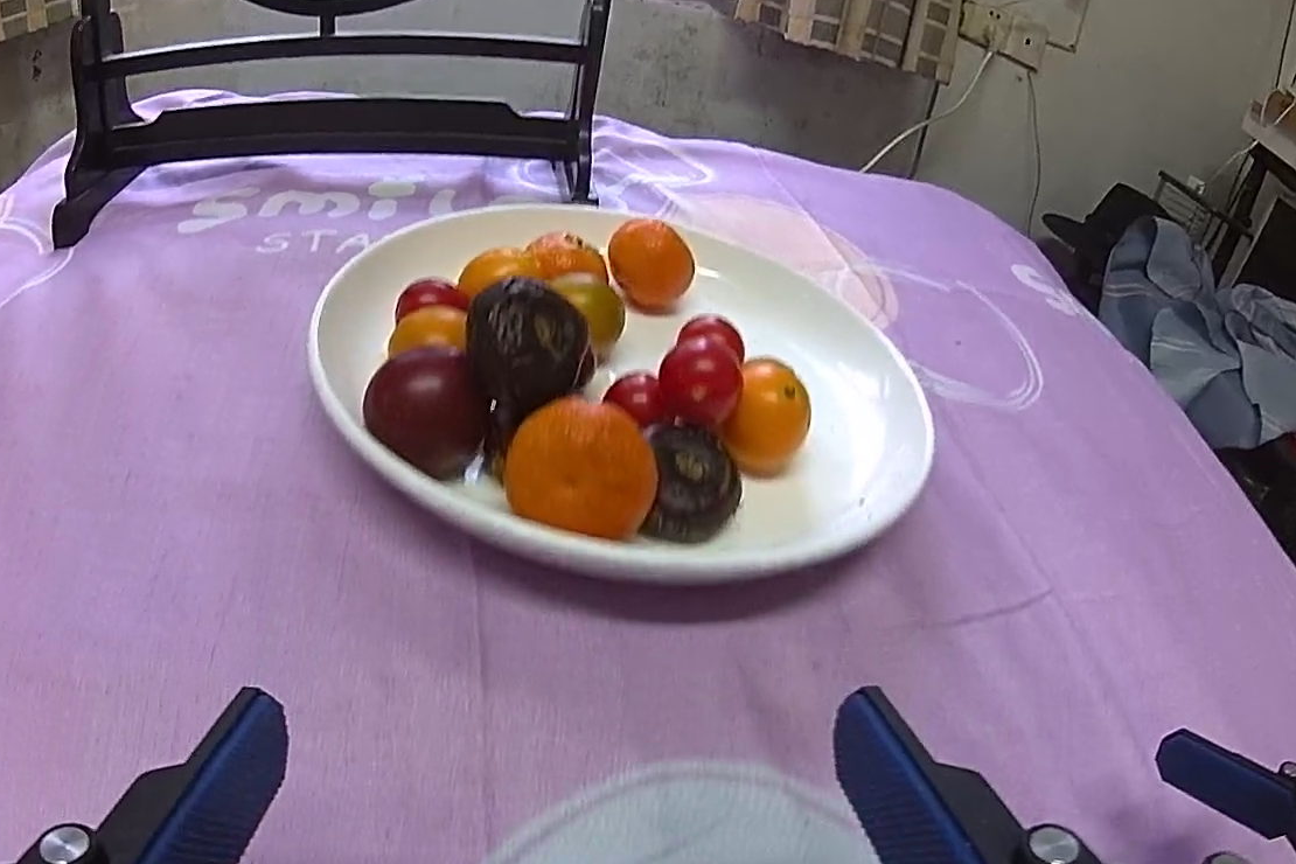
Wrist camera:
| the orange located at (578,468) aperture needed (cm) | 4.3 |
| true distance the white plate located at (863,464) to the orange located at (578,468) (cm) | 14.1 |
